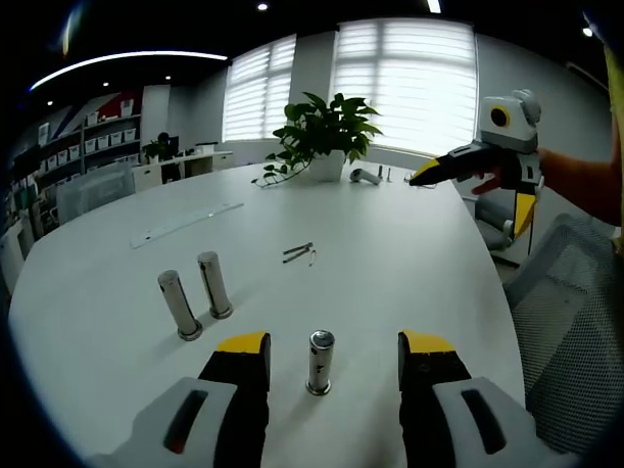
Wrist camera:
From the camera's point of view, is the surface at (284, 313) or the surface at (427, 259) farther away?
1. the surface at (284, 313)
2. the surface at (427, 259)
2

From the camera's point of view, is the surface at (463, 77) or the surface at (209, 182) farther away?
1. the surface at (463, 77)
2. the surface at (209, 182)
1

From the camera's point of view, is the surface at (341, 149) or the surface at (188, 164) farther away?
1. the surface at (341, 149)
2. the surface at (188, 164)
2

